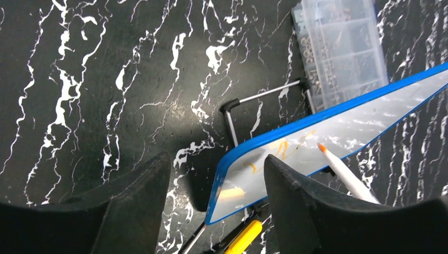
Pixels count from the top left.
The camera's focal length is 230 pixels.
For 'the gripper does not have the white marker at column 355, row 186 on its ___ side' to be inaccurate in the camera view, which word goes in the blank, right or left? right
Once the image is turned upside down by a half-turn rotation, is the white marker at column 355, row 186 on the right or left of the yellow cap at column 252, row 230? left
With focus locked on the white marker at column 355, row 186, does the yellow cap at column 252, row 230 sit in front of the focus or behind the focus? behind the focus
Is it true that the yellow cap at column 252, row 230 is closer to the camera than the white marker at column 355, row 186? no
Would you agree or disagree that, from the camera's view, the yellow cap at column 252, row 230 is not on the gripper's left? agree
